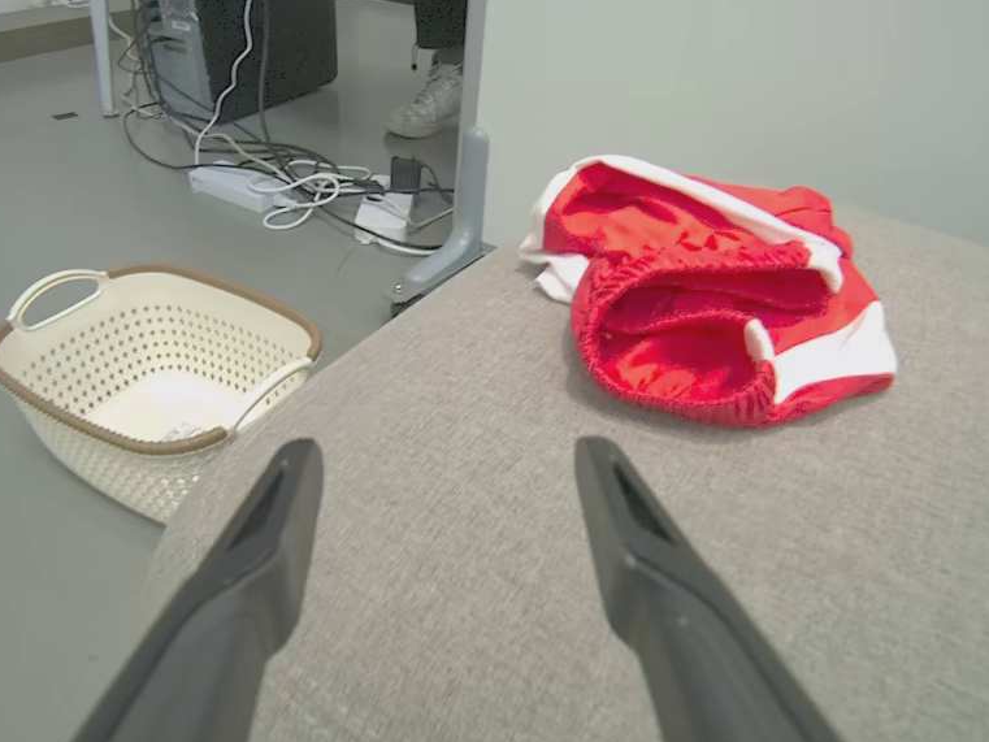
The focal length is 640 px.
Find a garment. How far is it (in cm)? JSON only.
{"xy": [731, 334], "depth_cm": 24.8}
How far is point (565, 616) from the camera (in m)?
0.193
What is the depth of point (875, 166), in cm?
64.6
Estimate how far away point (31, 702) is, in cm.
49.8
